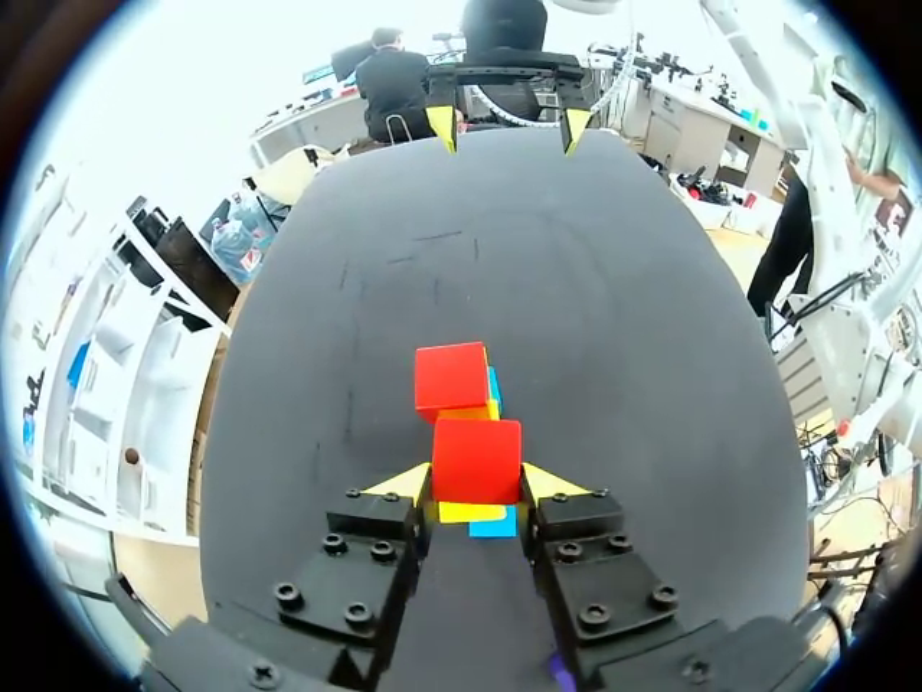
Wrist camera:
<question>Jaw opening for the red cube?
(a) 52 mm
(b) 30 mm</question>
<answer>b</answer>
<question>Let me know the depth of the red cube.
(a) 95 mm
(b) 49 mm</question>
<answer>a</answer>
